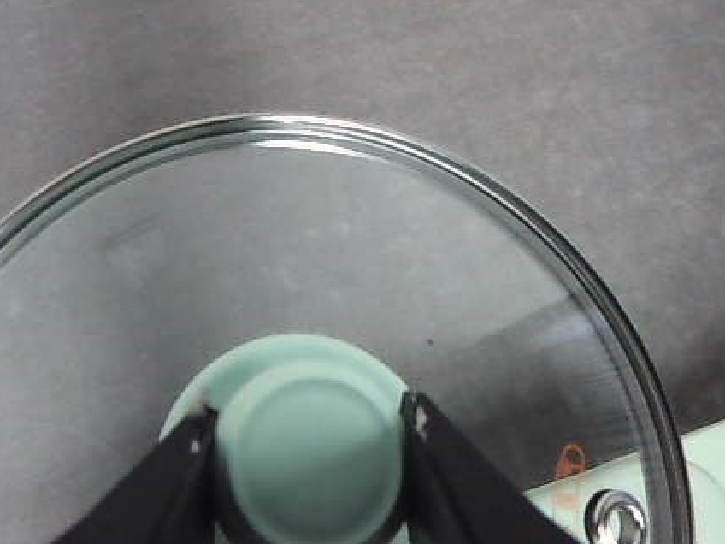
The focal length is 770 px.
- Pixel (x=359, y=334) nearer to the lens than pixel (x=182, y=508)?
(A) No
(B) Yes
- (A) No
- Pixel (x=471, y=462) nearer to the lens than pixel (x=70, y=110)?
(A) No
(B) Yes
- (B) Yes
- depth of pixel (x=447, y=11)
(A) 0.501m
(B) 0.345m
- (A) 0.501m
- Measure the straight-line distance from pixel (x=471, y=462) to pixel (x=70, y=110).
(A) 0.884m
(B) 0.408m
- (B) 0.408m
